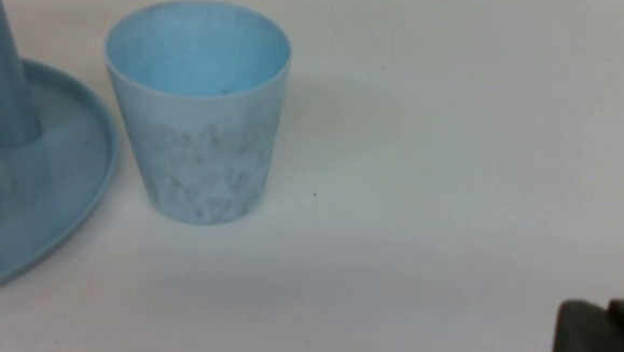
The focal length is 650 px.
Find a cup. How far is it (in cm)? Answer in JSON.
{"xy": [199, 110], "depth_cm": 26.0}
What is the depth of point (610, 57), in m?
0.500
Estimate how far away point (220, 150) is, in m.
0.281
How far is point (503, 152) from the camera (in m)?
0.397
